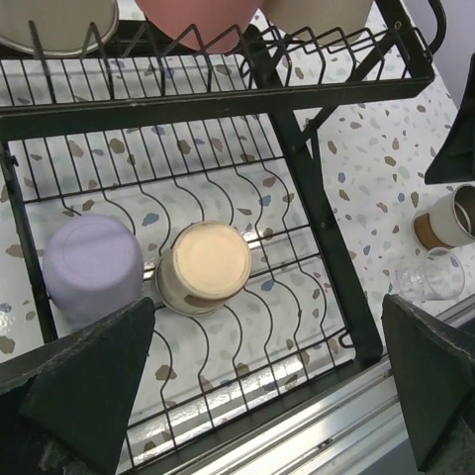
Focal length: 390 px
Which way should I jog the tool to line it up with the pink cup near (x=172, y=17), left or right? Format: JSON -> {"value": "left"}
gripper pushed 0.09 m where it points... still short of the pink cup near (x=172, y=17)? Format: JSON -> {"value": true}
